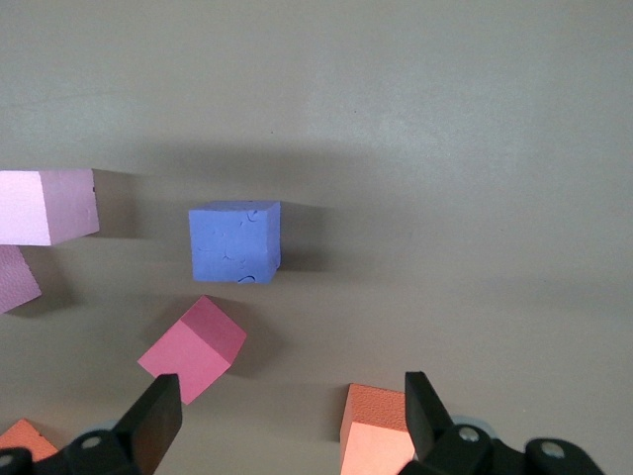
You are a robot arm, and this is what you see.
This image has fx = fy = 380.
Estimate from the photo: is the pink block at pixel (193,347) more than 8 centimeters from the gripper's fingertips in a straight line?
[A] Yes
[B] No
A
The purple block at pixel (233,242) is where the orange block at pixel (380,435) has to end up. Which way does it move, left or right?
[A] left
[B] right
A
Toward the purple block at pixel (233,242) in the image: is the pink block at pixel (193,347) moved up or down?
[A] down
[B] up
B
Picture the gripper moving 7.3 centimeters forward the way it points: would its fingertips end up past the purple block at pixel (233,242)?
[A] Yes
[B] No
B
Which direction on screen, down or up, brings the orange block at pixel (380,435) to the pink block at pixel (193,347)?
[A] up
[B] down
A
